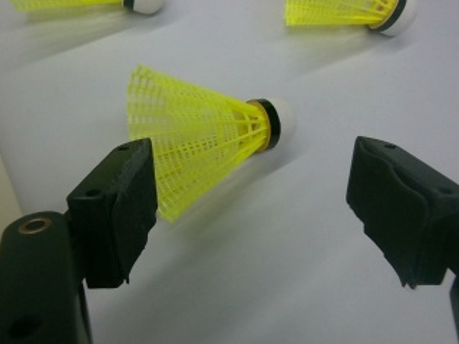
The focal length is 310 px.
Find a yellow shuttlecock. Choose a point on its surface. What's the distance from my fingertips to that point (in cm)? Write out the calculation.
Where the fingertips would meet: at (244, 158), depth ≈ 10.8 cm
Yellow shuttlecock: at (387, 15), depth ≈ 19.5 cm
Ahead = object depth - fingertip depth = 19.5 - 10.8 = 8.7 cm
Right of the fingertips ≈ 9.4 cm
Down from the fingertips ≈ -9.5 cm
Distance = √(ahead² + right² + down²) = √(8.7² + 9.4² + (-9.5)²) = 15.9 cm
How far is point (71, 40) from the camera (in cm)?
18.7
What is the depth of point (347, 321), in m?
0.143
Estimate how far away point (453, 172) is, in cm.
18.2
